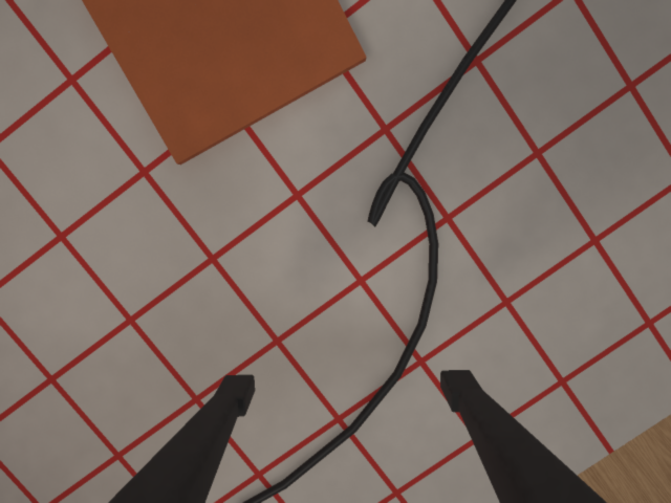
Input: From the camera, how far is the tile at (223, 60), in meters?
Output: The camera is 0.189 meters from the tile at (223, 60).
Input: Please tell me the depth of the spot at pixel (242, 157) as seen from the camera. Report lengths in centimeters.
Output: Looks like 20.0 centimeters.
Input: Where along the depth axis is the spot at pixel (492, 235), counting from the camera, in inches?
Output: Around 8.1 inches.
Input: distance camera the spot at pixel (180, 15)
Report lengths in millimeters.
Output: The spot at pixel (180, 15) sits about 186 millimeters away.
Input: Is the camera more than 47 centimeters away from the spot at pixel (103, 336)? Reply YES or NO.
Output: NO
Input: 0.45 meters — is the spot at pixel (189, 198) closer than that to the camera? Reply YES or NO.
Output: YES
